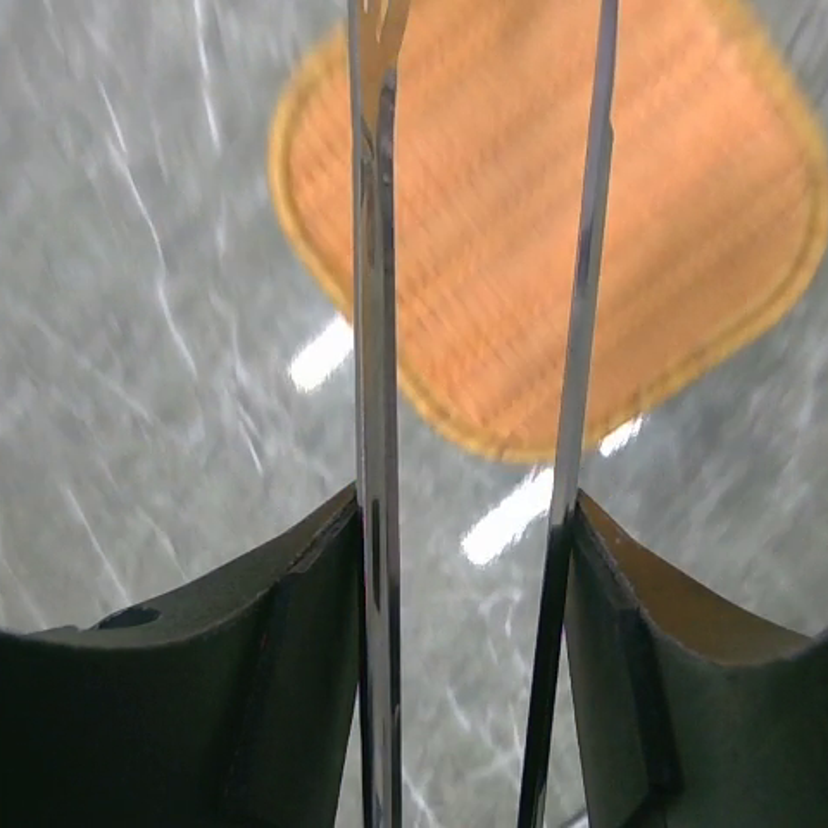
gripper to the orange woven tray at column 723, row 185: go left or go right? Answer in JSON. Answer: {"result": "right"}
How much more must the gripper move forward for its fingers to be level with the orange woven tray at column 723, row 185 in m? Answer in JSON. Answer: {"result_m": 0.171}
